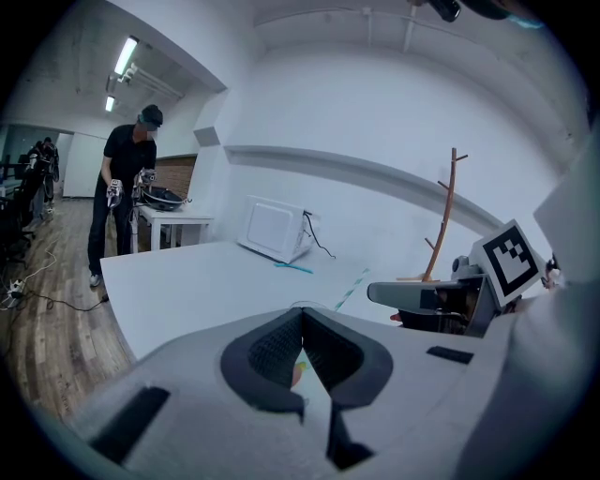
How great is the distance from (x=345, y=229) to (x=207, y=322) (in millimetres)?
1048

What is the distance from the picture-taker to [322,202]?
44.59 inches

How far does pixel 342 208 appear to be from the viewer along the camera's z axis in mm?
1085

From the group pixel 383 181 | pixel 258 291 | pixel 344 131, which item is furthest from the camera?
pixel 383 181

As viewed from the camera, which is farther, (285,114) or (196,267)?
(285,114)

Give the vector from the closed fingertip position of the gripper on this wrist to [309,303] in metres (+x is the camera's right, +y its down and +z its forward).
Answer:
(0.021, 0.133, 0.276)

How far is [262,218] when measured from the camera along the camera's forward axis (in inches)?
23.78

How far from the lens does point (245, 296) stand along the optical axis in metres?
0.331

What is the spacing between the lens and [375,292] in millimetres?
150

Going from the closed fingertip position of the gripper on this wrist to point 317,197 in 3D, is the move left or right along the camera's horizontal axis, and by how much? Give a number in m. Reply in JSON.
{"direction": "right", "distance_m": 0.137}

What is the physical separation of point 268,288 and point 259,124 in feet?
4.736

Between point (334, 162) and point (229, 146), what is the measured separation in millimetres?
1080

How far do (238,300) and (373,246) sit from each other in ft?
3.356

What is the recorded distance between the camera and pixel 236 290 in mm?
344

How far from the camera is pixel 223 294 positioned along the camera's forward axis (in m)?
0.309

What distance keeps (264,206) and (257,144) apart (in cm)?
90.5

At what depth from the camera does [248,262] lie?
525 mm

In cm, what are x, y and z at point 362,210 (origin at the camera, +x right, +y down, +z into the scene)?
(48.7, -22.1, 103.9)

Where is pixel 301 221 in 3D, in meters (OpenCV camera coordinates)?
(0.006, -0.069, 0.570)

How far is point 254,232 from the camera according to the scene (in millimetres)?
622

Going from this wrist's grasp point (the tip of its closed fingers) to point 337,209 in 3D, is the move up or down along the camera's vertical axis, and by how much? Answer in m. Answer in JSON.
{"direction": "up", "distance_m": 0.287}

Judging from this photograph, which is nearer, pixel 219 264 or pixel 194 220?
pixel 219 264

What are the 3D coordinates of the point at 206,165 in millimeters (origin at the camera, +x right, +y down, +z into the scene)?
(-1020, -806, 1287)

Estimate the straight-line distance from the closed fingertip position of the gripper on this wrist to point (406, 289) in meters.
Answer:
0.104

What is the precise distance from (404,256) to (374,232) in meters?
0.309

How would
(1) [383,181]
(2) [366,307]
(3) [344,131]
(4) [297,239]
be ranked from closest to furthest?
1. (2) [366,307]
2. (4) [297,239]
3. (3) [344,131]
4. (1) [383,181]
